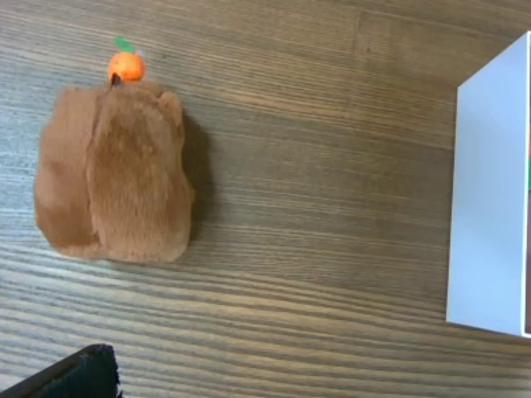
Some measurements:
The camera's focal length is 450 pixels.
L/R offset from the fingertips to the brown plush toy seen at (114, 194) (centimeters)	11 left
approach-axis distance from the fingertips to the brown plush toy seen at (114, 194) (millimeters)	129
